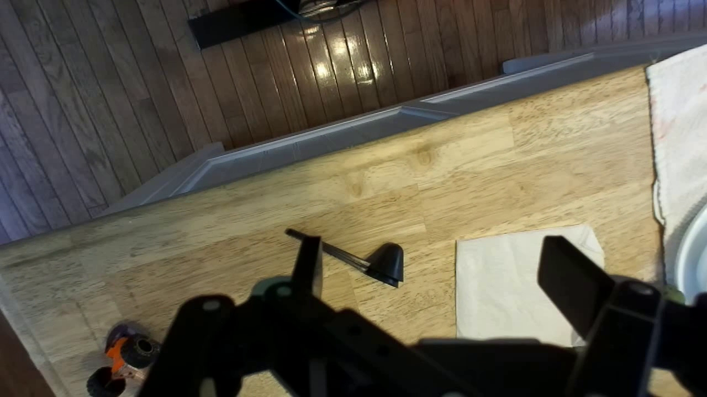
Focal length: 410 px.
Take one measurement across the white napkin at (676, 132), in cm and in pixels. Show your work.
Real span ~ 20.0 cm
Endpoints: (676, 55), (676, 251)
Span in pixels = 251 - 55 = 196 px
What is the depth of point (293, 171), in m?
0.34
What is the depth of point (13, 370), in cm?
132.0
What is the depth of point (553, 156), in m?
0.38
